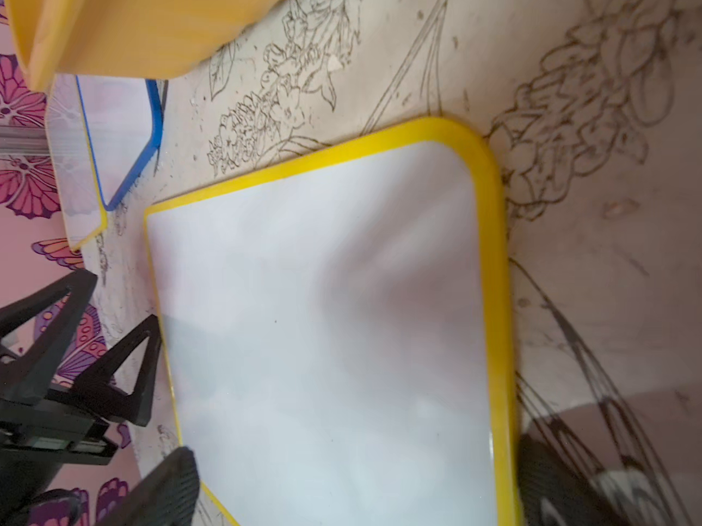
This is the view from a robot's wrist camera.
### For moving the yellow-rimmed whiteboard at column 331, row 266 to the shallow yellow-orange plastic storage box at column 131, row 8, state the direction in the image: up or down.
up

### to bring the yellow-rimmed whiteboard at column 331, row 266 to the blue-rimmed whiteboard at column 121, row 100, closer to camera or farther from camera?
farther

### Measured from the yellow-rimmed whiteboard at column 331, row 266, is the blue-rimmed whiteboard at column 121, row 100 up or down in the camera frame?
up

### The yellow-rimmed whiteboard at column 331, row 266: which way does the blue-rimmed whiteboard at column 121, row 100 have to move to get there, right or left?
right

### Is the shallow yellow-orange plastic storage box at column 131, row 8 to the right of the yellow-rimmed whiteboard at column 331, row 266 or to the left of it, in the image?
left

### Depth from the camera, the blue-rimmed whiteboard at column 121, row 100 as reference: is the shallow yellow-orange plastic storage box at column 131, row 8 farther or closer?
closer

